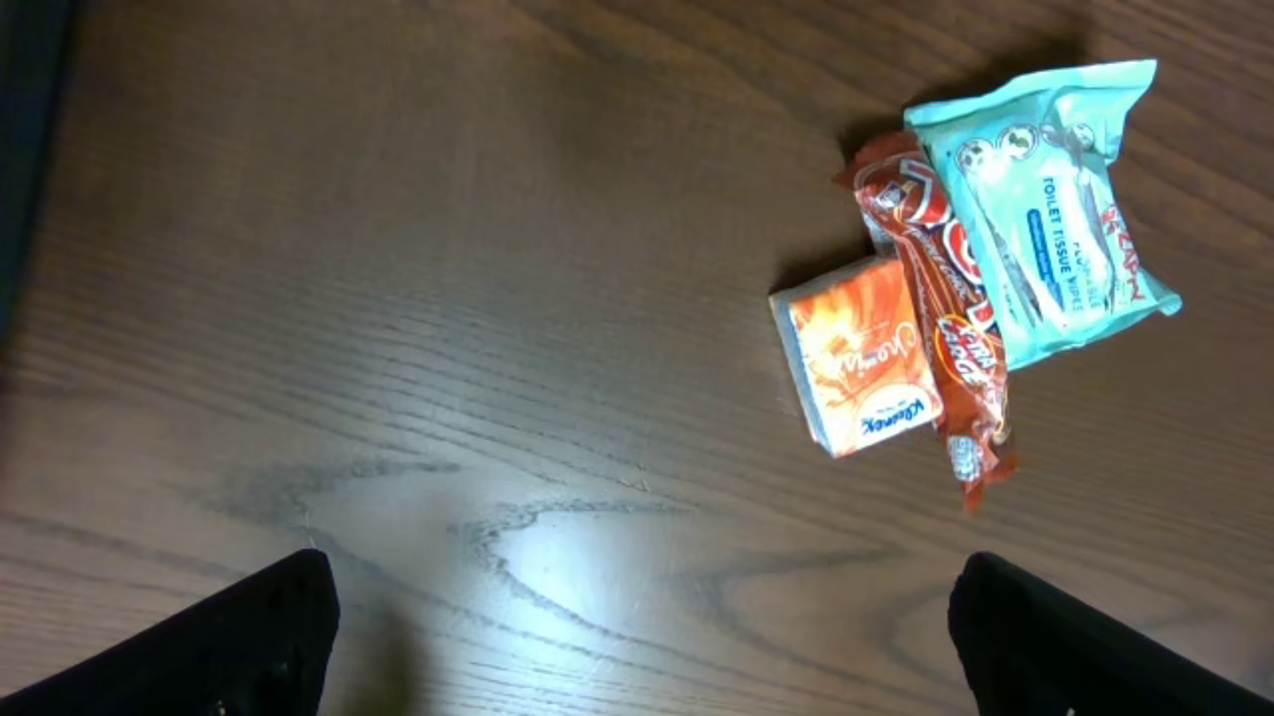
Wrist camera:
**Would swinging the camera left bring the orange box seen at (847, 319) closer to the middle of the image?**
No

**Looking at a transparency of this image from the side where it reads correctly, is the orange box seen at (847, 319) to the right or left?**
Right

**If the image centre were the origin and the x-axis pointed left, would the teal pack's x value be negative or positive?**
Negative

